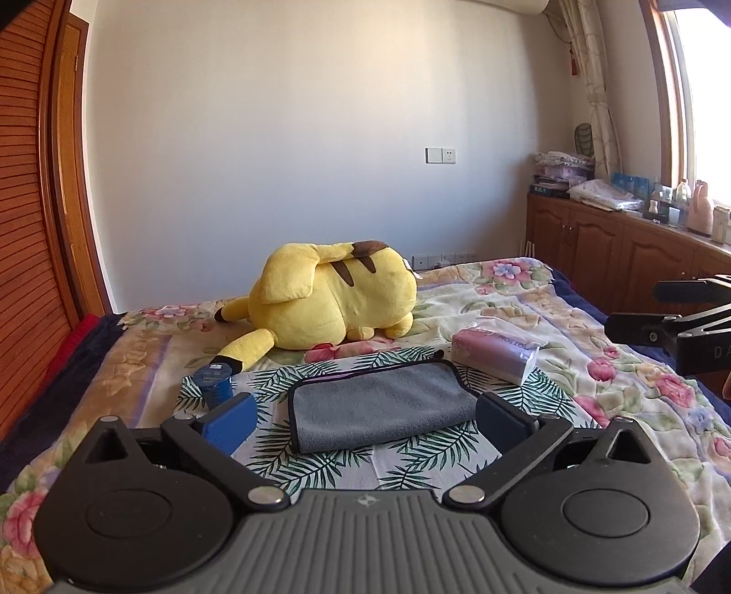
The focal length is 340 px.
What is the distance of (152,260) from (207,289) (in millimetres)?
358

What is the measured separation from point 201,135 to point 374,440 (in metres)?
1.62

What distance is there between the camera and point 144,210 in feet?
4.67

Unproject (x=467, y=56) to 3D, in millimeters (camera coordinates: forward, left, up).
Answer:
(1428, -550, 1446)

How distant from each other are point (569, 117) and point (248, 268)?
2183 mm

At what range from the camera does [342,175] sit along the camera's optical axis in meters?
1.60

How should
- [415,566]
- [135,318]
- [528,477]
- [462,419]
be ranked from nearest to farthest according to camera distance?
[415,566], [528,477], [462,419], [135,318]

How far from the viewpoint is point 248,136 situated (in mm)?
1419

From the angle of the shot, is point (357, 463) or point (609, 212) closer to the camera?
point (357, 463)

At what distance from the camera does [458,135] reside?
63.40 inches

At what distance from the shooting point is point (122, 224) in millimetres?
1411

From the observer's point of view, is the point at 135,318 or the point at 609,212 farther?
the point at 609,212

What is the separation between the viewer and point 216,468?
67 millimetres

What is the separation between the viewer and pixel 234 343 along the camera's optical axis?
641mm

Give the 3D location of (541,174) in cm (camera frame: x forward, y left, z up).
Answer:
(168.8, -101.4, 83.4)

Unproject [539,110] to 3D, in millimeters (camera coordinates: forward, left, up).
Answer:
(1599, -1040, 1250)

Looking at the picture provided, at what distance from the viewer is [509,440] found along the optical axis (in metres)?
0.10

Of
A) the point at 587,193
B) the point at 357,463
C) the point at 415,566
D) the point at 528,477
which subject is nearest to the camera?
the point at 415,566

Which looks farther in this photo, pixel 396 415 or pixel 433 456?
pixel 396 415

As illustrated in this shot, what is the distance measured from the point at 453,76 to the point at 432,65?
5.27 inches

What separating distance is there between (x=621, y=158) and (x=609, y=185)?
240 millimetres

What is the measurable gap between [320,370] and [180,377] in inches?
11.96

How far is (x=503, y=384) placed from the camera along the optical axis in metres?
0.57
